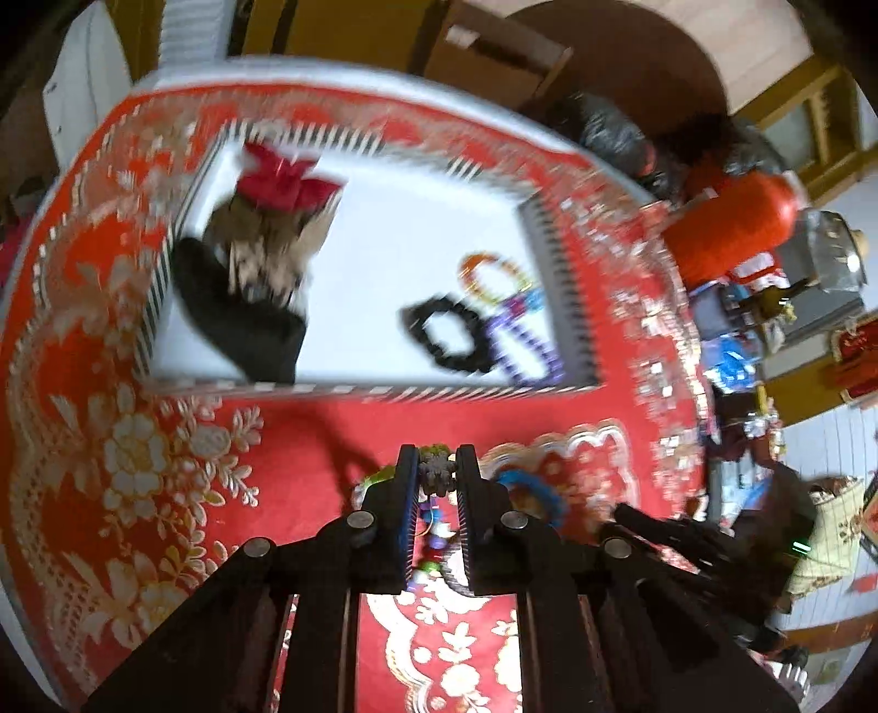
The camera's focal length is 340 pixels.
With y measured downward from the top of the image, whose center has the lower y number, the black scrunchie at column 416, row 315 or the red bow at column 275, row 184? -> the red bow
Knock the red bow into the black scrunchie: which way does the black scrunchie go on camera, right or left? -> right
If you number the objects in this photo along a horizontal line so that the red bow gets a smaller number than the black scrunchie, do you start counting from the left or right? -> left
